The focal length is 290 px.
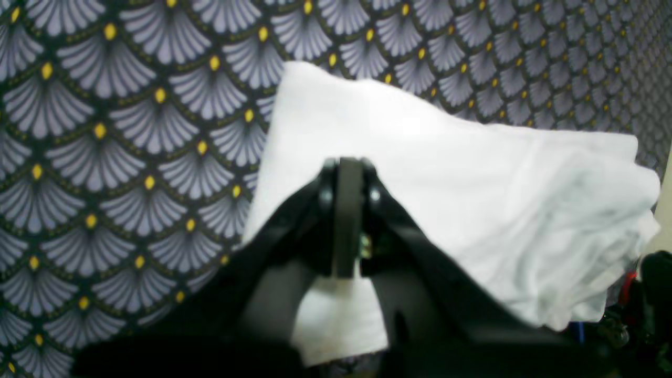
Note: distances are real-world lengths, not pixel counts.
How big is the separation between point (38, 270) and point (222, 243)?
0.073 metres

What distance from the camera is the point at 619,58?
279 millimetres

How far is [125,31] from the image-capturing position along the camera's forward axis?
0.114 m

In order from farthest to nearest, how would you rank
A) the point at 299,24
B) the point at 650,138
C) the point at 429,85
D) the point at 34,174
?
the point at 650,138
the point at 429,85
the point at 299,24
the point at 34,174

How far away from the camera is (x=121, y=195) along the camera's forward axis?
12.6cm

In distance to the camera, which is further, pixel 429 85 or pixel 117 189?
pixel 429 85

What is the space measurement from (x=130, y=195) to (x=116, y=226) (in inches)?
0.61

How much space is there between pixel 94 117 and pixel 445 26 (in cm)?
19.5

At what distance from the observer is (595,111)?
0.279m

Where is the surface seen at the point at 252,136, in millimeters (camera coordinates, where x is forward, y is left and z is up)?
(144, 45, 28)

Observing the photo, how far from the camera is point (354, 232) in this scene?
0.333 feet

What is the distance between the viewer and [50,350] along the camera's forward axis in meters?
0.126

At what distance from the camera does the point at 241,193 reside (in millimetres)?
148

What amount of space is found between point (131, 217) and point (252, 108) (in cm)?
7.5

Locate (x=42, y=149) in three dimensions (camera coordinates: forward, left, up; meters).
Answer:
(0.111, 0.118, 0.017)

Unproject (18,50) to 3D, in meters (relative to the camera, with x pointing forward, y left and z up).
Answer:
(0.101, 0.119, 0.052)

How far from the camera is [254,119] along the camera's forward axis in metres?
0.143

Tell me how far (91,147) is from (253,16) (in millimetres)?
91

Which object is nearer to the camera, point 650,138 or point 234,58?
point 234,58

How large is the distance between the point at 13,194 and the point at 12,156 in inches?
0.60

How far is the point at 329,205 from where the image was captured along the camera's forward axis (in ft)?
0.322

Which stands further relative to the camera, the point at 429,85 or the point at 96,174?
the point at 429,85

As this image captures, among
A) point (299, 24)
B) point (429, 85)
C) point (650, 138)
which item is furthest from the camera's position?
point (650, 138)
